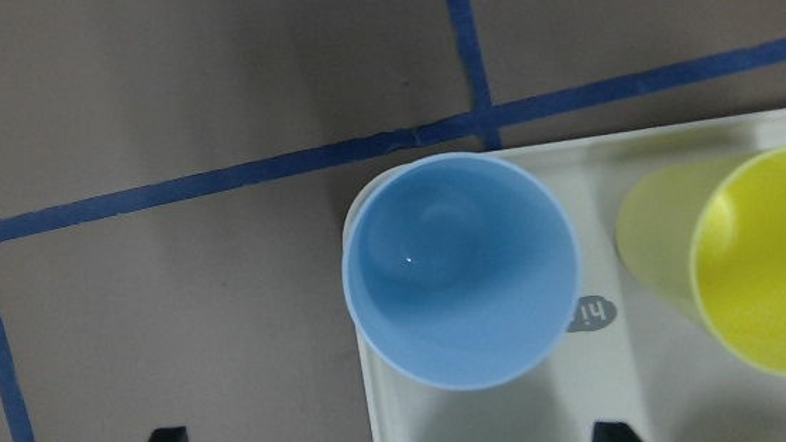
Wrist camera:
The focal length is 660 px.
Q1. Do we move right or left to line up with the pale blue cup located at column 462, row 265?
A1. right

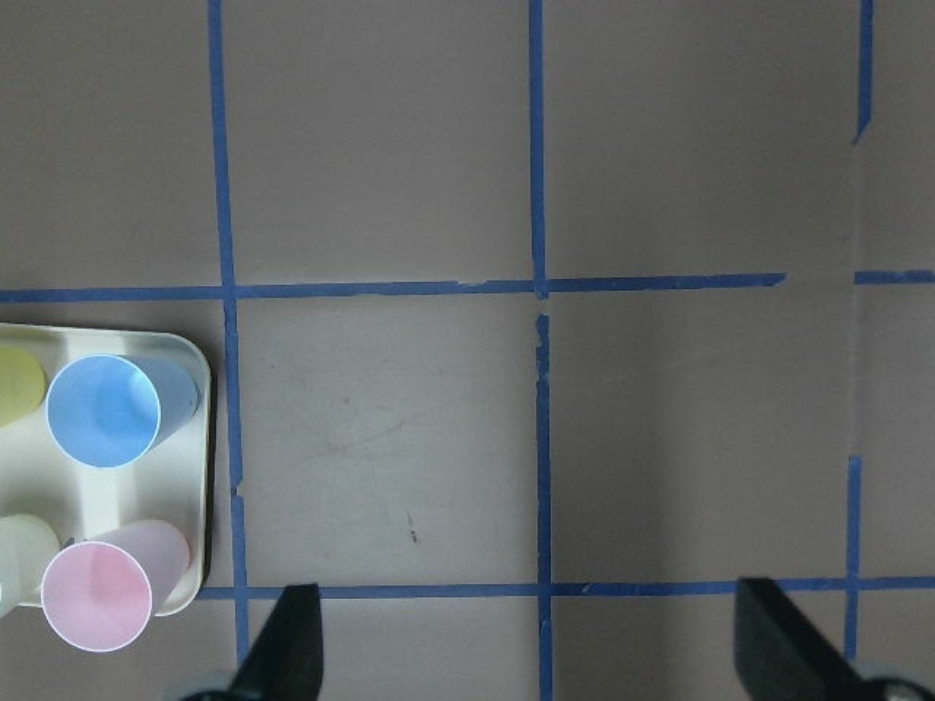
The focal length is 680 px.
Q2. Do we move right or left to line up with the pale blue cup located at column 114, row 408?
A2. left

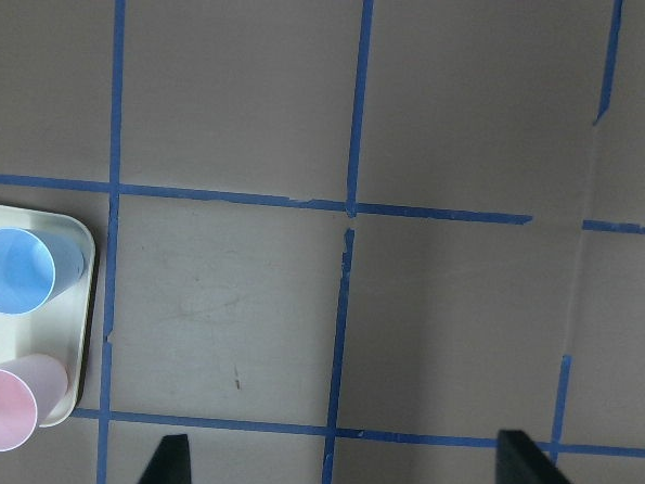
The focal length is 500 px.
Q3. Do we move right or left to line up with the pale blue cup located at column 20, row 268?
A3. left

